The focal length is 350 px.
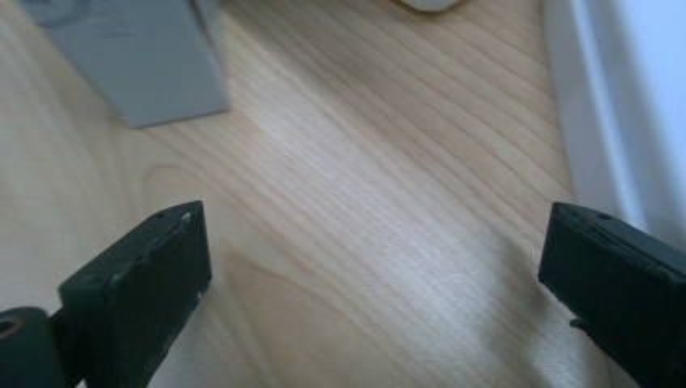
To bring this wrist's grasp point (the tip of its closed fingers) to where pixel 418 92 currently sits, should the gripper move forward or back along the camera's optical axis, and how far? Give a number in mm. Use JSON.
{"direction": "forward", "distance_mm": 18}

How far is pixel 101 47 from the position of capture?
96 mm

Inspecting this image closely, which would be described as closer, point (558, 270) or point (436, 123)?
point (558, 270)

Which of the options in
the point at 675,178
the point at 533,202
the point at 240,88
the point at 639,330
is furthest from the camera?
the point at 240,88

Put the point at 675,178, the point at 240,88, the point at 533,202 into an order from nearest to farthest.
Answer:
the point at 675,178 → the point at 533,202 → the point at 240,88

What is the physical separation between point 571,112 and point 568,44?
0.027m

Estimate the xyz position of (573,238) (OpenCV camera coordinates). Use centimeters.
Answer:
(4.9, 1.0, 7.4)

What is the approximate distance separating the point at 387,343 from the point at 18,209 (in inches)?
4.89

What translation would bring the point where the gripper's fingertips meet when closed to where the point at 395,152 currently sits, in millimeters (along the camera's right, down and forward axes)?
(9, -20, 7)

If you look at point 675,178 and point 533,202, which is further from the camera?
point 533,202

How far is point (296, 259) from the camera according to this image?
10.5 centimetres

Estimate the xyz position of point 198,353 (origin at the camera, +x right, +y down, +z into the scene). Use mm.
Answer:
(-39, 43, 95)

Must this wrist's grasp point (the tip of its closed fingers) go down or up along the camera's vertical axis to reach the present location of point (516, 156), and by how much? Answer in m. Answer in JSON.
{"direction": "up", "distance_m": 0.019}

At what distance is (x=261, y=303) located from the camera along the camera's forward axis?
0.100 metres

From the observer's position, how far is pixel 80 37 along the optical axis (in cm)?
9.3

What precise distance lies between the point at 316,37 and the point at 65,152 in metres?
0.102

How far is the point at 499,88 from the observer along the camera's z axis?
0.430ft

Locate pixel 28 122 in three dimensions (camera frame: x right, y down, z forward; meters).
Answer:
(-0.115, -0.026, 0.128)

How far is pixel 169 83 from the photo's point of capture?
111mm

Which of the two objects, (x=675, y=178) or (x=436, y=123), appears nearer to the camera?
(x=675, y=178)

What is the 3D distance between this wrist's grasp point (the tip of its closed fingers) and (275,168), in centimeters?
3.5

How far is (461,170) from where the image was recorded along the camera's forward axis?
0.382ft

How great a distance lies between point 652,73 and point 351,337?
0.112 m

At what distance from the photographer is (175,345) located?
9.5 centimetres

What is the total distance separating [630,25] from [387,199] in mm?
91

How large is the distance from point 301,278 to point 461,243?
0.049 meters

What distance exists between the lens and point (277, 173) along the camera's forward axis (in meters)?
0.117
